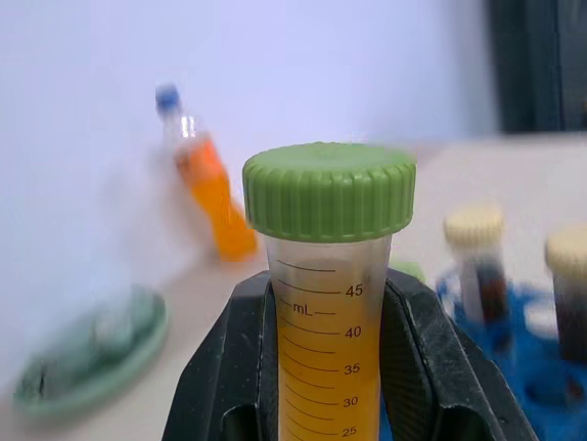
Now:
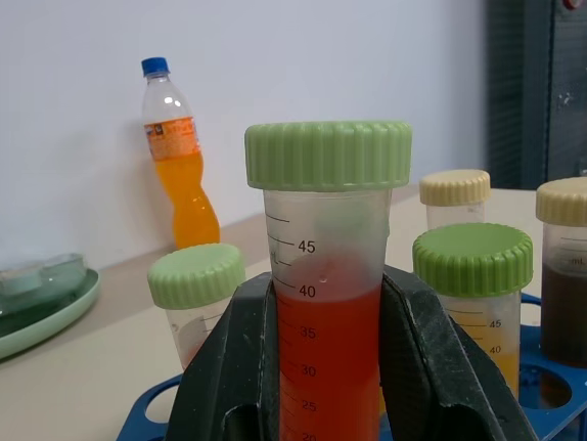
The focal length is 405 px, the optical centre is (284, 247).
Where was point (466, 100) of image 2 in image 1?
[465, 36]
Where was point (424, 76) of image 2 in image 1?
[419, 24]
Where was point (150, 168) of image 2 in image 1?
[180, 189]
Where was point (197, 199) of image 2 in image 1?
[231, 209]
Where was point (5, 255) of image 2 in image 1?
[78, 297]
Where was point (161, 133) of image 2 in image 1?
[186, 163]
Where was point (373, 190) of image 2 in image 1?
moved
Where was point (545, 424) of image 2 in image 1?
[563, 419]
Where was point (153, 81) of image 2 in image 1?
[168, 113]
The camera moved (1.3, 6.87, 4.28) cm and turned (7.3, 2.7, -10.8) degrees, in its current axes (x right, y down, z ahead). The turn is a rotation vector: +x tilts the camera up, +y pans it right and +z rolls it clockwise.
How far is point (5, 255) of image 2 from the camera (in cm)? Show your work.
In image 1: (78, 297)
Lens distortion: small
Without the rotation = (78, 297) rotated by (-7.3, -2.7, 10.8) degrees = (38, 309)
Disparity in y = 309 - 255 = 54 px
Pixels from centre = 309 - 247 = 62 px
Depth = (focal length * move down - pixels from centre * move ahead) / disparity = (405 * 6.87 - 62 * 4.28) / 54 = (2782.35 - 265.36) / 54 = 2516.99 / 54 = 46.6 cm
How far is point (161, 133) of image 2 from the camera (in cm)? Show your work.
In image 1: (186, 163)
Lens distortion: small
Without the rotation = (186, 163) rotated by (-7.3, -2.7, 10.8) degrees = (181, 196)
Disparity in y = 196 - 133 = 63 px
Pixels from centre = 196 - 247 = -51 px
Depth = (focal length * move down - pixels from centre * move ahead) / disparity = (405 * 6.87 - (-51) * 4.28) / 63 = (2782.35 - (-218.28)) / 63 = 3000.63 / 63 = 47.6 cm
